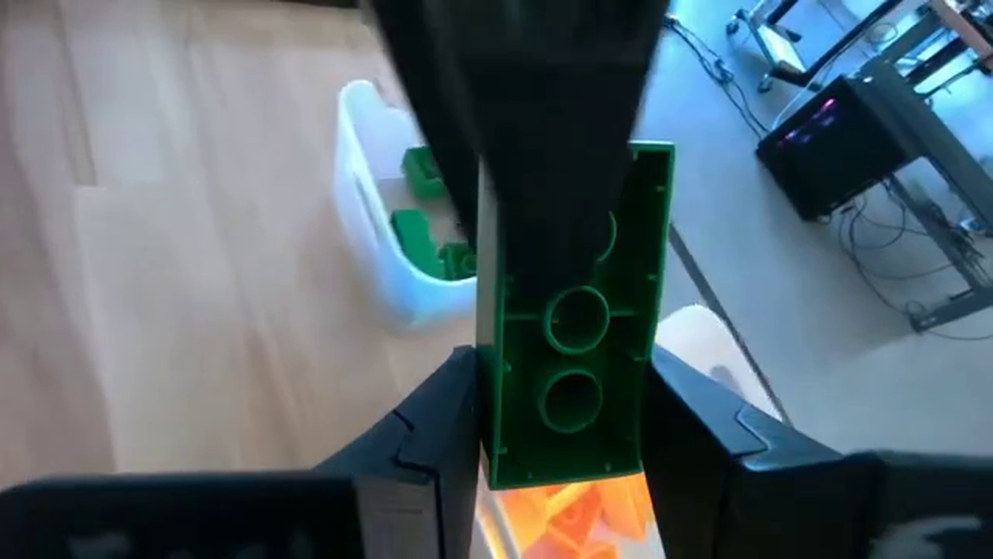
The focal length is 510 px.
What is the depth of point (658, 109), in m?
2.306
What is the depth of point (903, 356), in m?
2.178
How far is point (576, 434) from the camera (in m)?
0.103
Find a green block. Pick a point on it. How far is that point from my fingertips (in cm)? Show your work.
Where the fingertips would meet: at (555, 366), depth ≈ 10.9 cm
Green block: at (425, 184), depth ≈ 35.5 cm
Ahead = object depth - fingertip depth = 35.5 - 10.9 = 24.6 cm
Right of the fingertips ≈ -6.7 cm
Down from the fingertips ≈ -8.6 cm
Total distance = √(ahead² + right² + down²) = √(24.6² + (-6.7)² + (-8.6)²) = 26.9 cm
